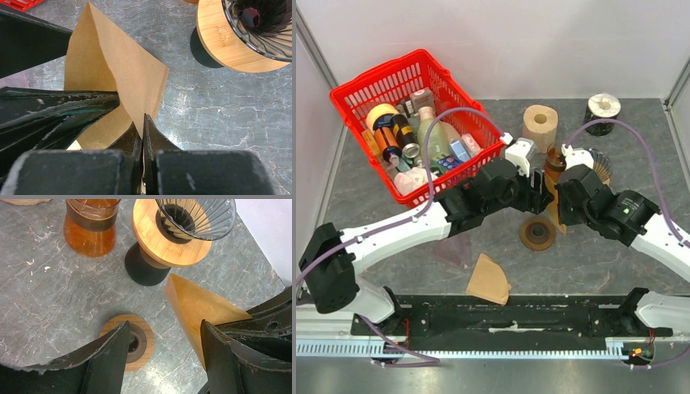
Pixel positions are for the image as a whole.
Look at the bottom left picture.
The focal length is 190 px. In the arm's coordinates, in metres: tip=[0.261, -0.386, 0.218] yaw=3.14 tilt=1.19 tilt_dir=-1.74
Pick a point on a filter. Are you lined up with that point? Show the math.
Filter: pixel (197, 304)
Where the gripper would land if lowered vertically: (122, 342)
Error right in the picture ≈ 0.022 m
Error up in the picture ≈ 0.016 m
Picture right, in the arm's axes = (cos(yaw), sin(yaw)) = (cos(3.14), sin(3.14)) = (-1.000, 0.002)
Picture up, in the arm's axes = (-sin(yaw), cos(yaw)) = (-0.002, -1.000)
Move = error right × picture right + error up × picture up = 0.022 × (-1.000, 0.002) + 0.016 × (-0.002, -1.000) = (-0.022, -0.016) m
Target = tip + move = (0.261, -0.386) + (-0.022, -0.016) = (0.239, -0.402) m
Length of the move = √((-0.022)² + (-0.016)²) = 0.027 m
Lined up (within 0.02 m)? 0.027 ≥ 0.02, so no
